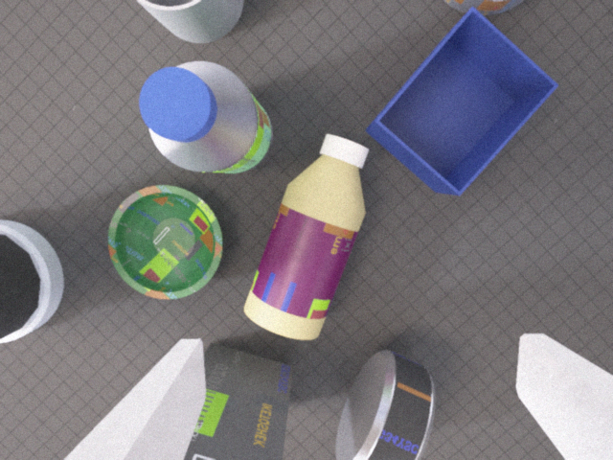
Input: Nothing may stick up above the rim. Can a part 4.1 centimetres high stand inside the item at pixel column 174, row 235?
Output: nope
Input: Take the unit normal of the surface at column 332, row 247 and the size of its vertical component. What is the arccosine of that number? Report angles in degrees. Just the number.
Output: 29
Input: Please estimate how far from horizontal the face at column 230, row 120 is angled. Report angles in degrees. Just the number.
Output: 62
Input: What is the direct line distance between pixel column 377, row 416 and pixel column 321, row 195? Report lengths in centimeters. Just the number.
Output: 13.7
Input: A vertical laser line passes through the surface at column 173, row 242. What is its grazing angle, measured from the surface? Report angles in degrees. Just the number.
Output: 90
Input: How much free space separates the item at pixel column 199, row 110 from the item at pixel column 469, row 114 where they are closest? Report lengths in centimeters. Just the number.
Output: 6.7
